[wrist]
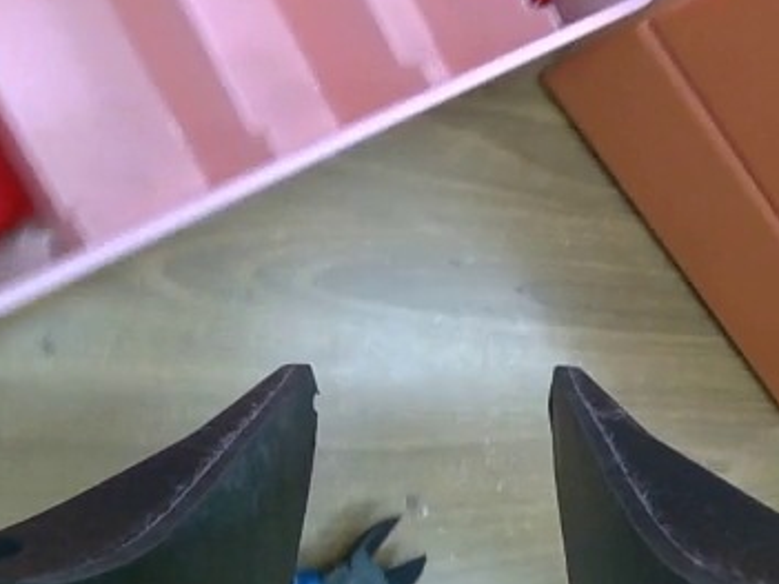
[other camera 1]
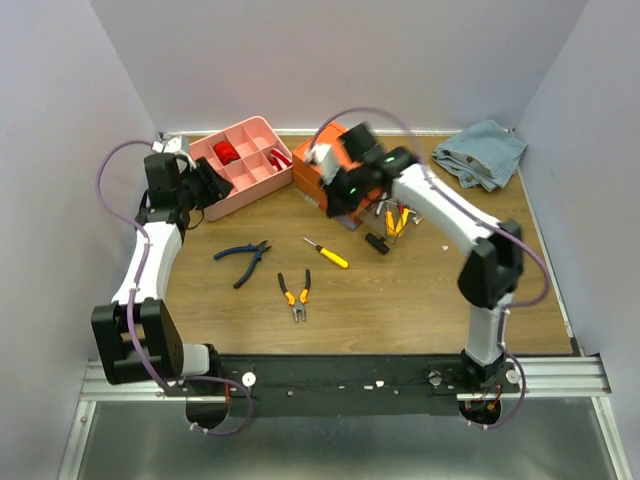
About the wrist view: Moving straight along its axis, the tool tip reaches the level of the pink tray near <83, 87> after 6.5 in.
